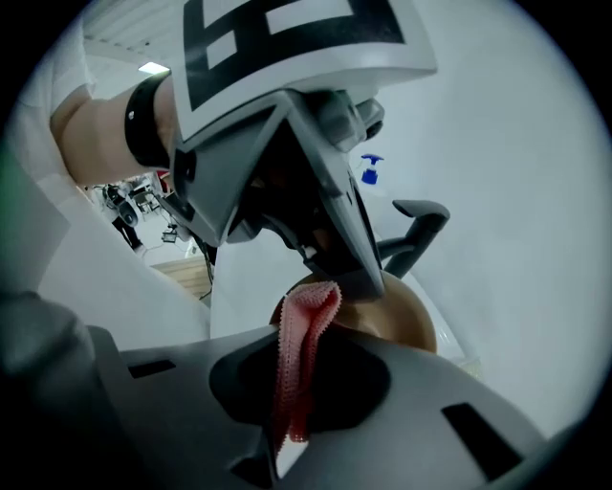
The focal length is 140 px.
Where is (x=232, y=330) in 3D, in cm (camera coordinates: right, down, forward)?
(-12.4, 13.8, 20.6)

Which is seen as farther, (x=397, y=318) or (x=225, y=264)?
(x=225, y=264)

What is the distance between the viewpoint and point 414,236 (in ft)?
0.592

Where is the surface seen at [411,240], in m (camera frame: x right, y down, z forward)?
(0.154, -0.011, 0.184)

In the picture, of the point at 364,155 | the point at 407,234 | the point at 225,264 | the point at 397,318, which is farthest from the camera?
the point at 225,264

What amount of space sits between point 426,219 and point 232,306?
1.113ft

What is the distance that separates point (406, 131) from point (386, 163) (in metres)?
0.095

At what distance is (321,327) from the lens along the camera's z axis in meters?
0.067

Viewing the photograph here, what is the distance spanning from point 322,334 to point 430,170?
1.119 ft

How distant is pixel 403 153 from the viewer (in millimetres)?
261

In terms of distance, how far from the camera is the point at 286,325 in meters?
0.061

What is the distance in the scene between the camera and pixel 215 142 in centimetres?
4.0

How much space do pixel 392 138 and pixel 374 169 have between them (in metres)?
0.142

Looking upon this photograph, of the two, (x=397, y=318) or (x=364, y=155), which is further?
(x=364, y=155)

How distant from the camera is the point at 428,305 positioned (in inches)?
9.00

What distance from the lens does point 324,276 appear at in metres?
0.099

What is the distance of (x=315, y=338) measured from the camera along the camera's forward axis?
65 mm
